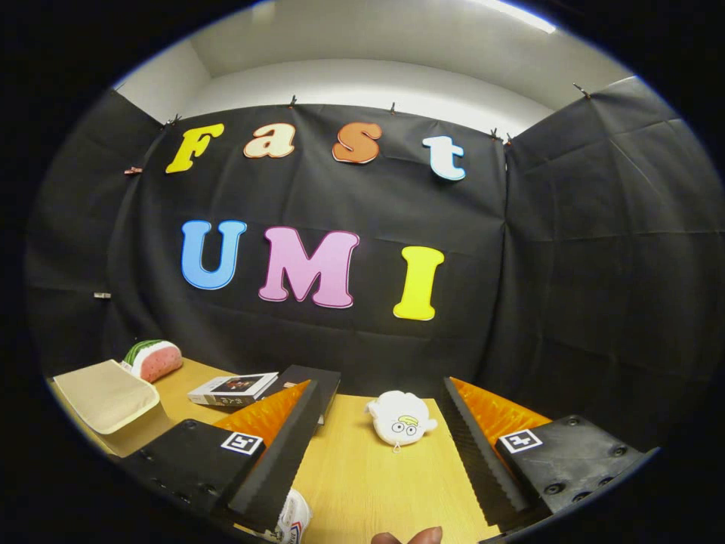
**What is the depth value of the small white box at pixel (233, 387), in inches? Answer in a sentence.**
The camera is 20.3 in from the small white box at pixel (233, 387).

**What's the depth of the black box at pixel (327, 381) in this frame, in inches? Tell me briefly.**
Approximately 23.9 in.

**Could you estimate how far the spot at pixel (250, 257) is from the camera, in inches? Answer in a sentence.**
The spot at pixel (250, 257) sits about 34.5 in away.

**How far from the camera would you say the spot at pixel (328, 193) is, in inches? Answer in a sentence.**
It's roughly 35.7 in from the lens.

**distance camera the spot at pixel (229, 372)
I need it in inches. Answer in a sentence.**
Its depth is about 30.8 in.

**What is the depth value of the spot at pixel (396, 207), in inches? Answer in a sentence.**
It's roughly 36.4 in from the lens.

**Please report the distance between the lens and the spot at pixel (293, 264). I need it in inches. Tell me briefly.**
Depth: 34.9 in.

